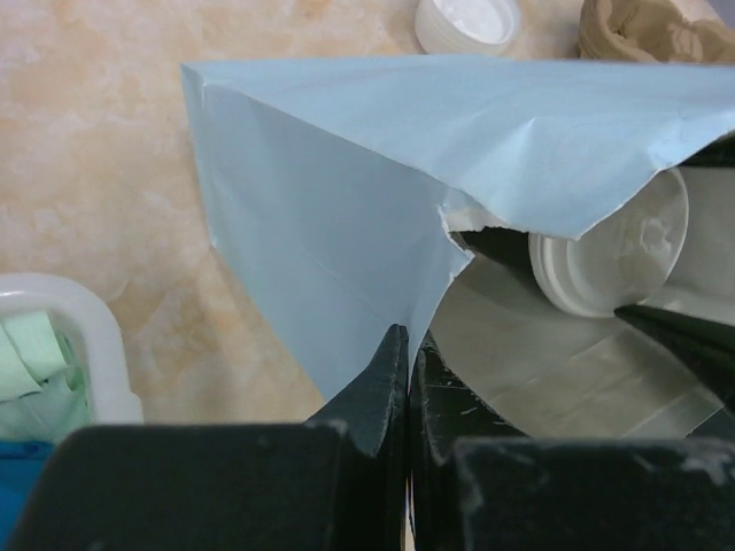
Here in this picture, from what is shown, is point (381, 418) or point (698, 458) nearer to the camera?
point (698, 458)

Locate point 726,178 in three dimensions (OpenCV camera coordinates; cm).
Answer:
(16.7, -4.5, 21.5)

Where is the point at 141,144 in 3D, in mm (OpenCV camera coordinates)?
(-162, -95, 371)

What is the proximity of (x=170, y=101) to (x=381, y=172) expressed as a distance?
1.021 ft

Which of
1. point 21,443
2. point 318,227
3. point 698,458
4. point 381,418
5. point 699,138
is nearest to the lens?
point 698,458

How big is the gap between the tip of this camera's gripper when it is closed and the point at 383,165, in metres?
0.052

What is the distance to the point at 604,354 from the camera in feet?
0.701

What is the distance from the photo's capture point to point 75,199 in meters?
0.347

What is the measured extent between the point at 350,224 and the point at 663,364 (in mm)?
149

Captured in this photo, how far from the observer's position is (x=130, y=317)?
13.05 inches

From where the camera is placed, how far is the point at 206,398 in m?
0.326

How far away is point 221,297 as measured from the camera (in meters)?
0.349

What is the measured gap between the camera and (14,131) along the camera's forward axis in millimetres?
352

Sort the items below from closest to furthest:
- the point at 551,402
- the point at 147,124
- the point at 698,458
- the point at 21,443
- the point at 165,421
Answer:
the point at 698,458 < the point at 551,402 < the point at 21,443 < the point at 165,421 < the point at 147,124

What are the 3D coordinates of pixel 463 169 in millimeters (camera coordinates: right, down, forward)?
(23, -25, 117)

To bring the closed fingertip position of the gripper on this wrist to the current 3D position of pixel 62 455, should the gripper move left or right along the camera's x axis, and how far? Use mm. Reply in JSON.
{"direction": "left", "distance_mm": 33}

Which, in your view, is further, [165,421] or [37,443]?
[165,421]

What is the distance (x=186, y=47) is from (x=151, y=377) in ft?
0.851

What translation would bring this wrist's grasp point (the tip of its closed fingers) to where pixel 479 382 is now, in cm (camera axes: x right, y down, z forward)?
(3.6, 2.8, 6.6)

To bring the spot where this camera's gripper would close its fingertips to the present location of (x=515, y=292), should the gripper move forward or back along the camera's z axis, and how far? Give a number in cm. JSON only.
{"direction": "forward", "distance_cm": 10.8}

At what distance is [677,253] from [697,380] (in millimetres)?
71

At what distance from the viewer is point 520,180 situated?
11.2 cm

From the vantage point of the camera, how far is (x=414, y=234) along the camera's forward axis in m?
0.130

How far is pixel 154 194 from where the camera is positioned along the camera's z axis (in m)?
0.361

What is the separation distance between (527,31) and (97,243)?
45.8 centimetres

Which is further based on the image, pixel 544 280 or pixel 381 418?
pixel 544 280

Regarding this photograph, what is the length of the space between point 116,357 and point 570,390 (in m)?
0.196
